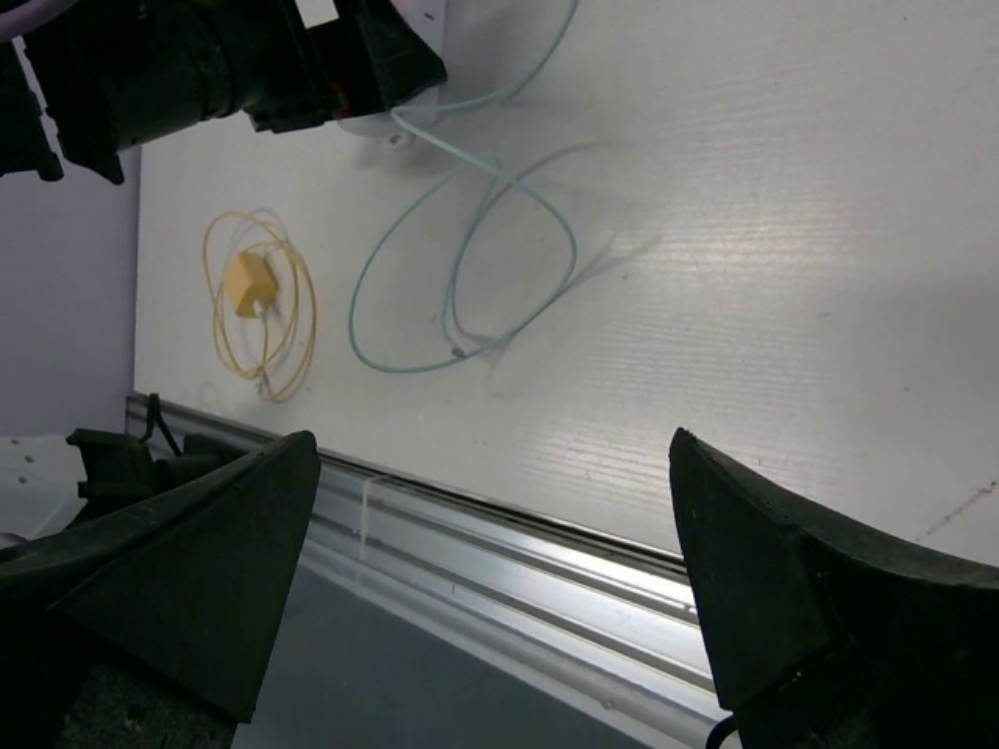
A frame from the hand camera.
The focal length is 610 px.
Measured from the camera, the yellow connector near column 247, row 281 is 53.3 centimeters away.
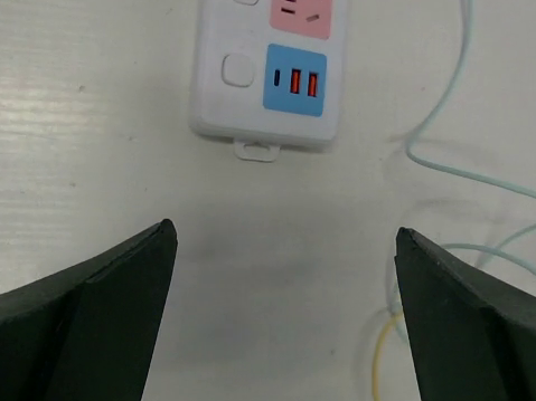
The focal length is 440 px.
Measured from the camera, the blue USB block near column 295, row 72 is 23.2 centimeters away.
